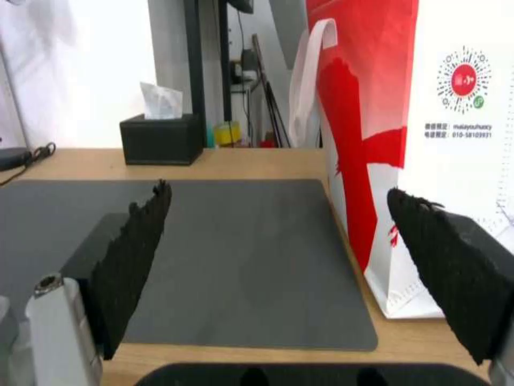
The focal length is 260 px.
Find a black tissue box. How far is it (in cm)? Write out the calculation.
Pixel: (152, 141)
Opposite edges: (122, 139), (202, 139)
Size in the image = 202 − 122 = 80 px
Actual size ≈ 22.2 cm
Depth = focal length × actual size / size in the image = 260 × 22.2 / 80 = 72.2 cm
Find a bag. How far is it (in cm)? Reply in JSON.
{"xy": [425, 66], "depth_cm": 23.5}
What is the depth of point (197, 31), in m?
0.919
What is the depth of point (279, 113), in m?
2.886
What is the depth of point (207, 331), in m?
0.296
